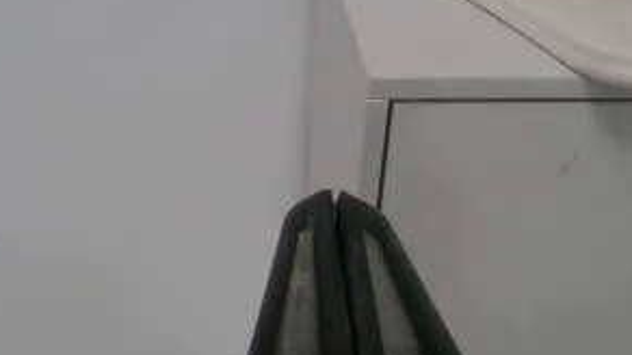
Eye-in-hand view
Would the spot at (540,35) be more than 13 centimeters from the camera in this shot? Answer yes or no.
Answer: yes
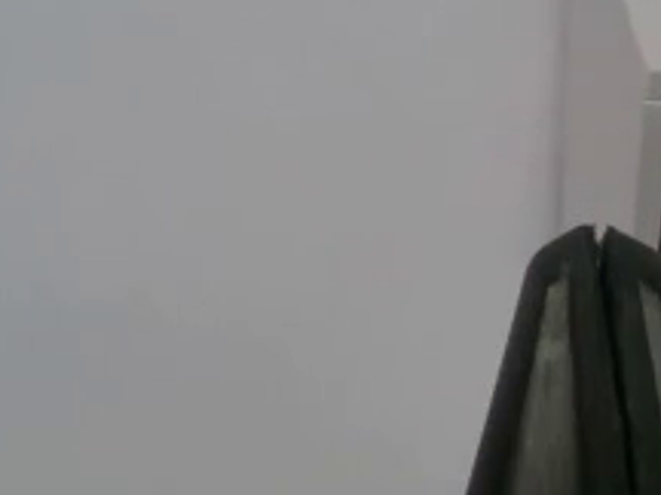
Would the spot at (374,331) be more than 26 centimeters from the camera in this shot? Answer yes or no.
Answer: yes
